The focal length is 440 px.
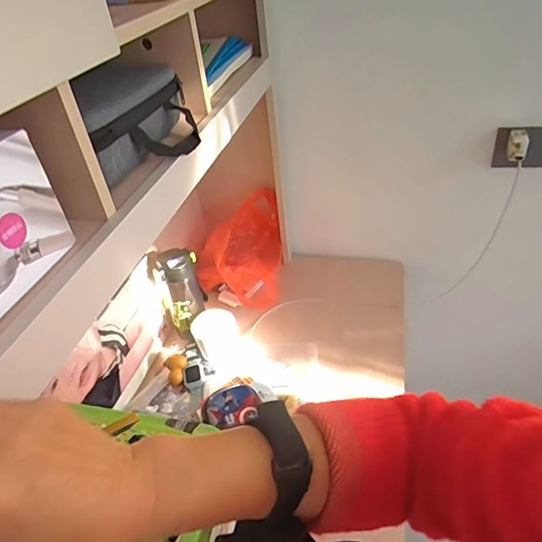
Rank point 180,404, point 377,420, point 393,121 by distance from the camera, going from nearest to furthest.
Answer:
point 377,420 → point 180,404 → point 393,121

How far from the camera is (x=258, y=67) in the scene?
2.900 ft

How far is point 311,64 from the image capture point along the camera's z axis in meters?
1.044

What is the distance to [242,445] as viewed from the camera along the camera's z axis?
0.914 feet

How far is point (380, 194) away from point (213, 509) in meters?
1.042

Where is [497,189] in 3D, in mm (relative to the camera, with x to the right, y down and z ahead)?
(467, -168, 908)

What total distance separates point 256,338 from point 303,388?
164 millimetres

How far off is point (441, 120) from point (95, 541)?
931 mm

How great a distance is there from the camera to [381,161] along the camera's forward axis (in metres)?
1.123

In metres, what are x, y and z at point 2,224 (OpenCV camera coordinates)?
(-0.193, -0.033, 0.318)

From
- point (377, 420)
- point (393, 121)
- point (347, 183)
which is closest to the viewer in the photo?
point (377, 420)

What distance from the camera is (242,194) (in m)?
1.091

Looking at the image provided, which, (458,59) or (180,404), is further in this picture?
(180,404)

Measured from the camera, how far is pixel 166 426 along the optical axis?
19.42 inches

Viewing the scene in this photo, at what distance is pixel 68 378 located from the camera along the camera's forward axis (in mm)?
680

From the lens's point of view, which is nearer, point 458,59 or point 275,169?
point 458,59

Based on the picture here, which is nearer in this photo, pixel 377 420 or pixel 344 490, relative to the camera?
pixel 344 490

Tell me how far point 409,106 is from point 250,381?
2.161 ft

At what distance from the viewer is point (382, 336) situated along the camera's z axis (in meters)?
0.944

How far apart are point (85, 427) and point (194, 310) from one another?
2.262 ft

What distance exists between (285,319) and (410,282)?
1.635 ft

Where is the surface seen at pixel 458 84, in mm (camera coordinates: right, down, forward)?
(320, -319, 752)

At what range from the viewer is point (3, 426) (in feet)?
0.721
